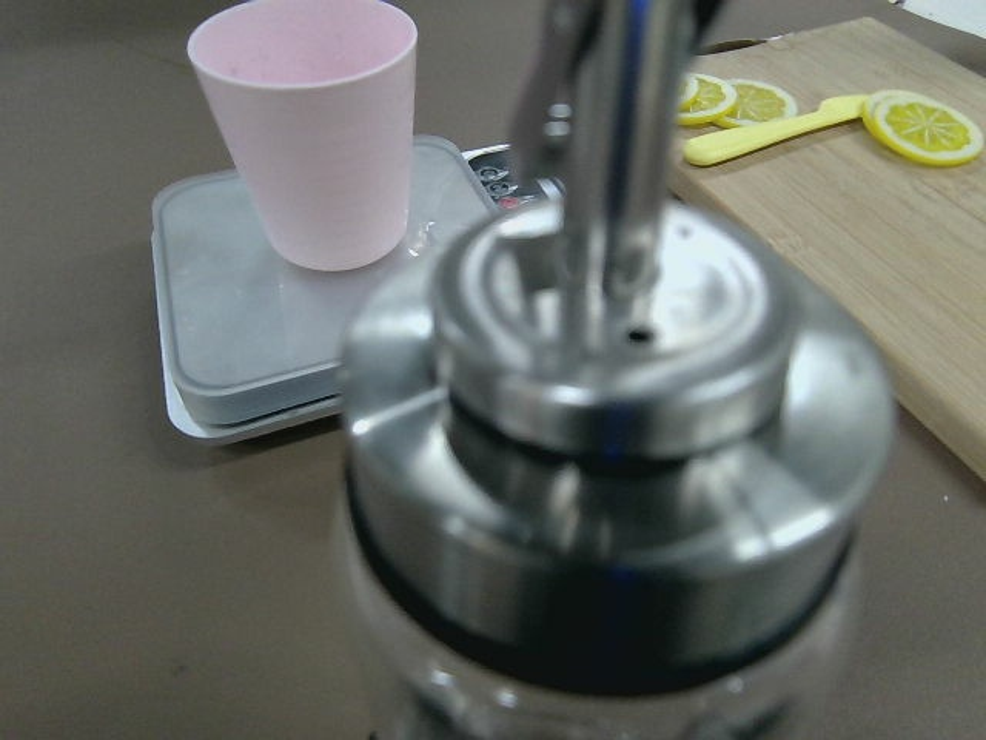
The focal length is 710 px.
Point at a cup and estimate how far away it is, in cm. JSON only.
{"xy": [319, 131], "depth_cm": 23.1}
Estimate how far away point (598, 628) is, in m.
0.149
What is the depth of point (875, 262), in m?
0.329
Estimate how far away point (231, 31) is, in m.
0.257
